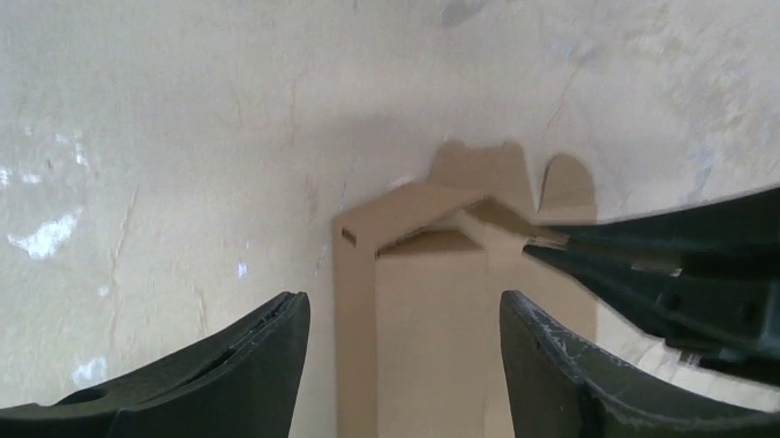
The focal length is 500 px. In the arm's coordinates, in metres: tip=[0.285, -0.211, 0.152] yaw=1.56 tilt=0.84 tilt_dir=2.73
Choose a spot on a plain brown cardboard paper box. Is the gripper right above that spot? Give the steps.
Plain brown cardboard paper box: pixel (429, 259)
Going straight down, the gripper lands at: (312, 244)
Error right in the image ~ 0.029 m
Error up in the image ~ 0.004 m
Image right, in the arm's axes = (cos(yaw), sin(yaw)) = (cos(1.56), sin(1.56)) = (0.011, 1.000)
Image up, in the arm's axes = (-sin(yaw), cos(yaw)) = (-1.000, 0.011)
Move = error right * image right + error up * image up = 0.029 * (0.011, 1.000) + 0.004 * (-1.000, 0.011) = (-0.004, 0.029) m
New position = tip + move = (0.285, -0.211) + (-0.004, 0.029) = (0.281, -0.182) m
Distance to move = sqrt((-0.004)**2 + 0.029**2) = 0.029 m
Lined up (within 0.02 m)? 0.029 >= 0.02, so no
